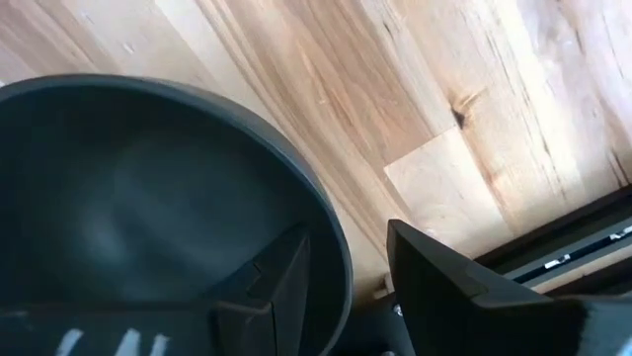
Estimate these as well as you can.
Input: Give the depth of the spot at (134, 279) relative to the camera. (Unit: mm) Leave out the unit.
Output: 164
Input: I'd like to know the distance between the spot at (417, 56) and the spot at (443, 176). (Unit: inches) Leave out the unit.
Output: 2.7
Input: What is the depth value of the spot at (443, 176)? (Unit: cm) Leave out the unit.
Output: 18.2
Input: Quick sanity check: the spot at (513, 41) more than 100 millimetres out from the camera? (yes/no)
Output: Yes
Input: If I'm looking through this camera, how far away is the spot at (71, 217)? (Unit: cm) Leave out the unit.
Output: 14.7
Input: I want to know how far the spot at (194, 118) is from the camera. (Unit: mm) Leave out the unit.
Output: 138
